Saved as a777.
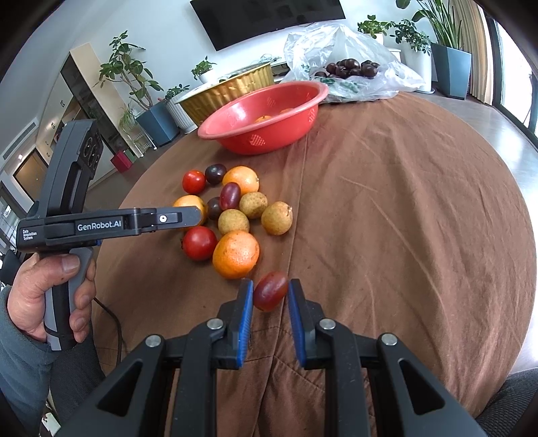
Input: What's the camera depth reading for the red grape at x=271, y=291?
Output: About 124 millimeters
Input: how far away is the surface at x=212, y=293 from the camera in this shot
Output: About 161 millimeters
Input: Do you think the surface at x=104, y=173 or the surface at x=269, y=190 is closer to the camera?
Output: The surface at x=269, y=190
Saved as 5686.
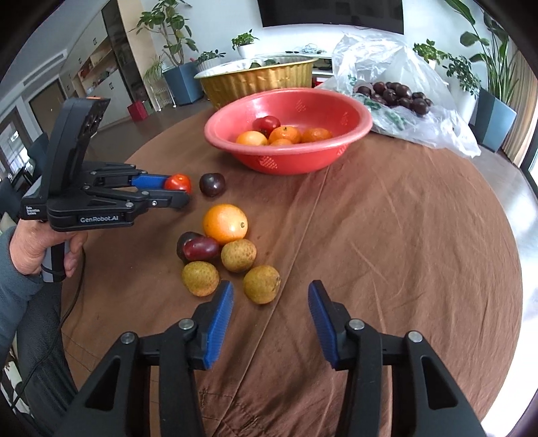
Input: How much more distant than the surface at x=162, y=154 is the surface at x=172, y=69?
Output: About 1275 millimeters
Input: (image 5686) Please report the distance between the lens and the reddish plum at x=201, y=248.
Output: About 147 millimeters
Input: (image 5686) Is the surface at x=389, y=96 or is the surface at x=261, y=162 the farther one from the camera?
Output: The surface at x=389, y=96
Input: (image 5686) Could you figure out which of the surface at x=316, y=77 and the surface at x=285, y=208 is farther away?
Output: The surface at x=316, y=77
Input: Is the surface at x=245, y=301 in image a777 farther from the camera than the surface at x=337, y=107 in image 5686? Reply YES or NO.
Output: NO
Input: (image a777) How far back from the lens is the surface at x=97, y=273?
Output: About 250 millimeters
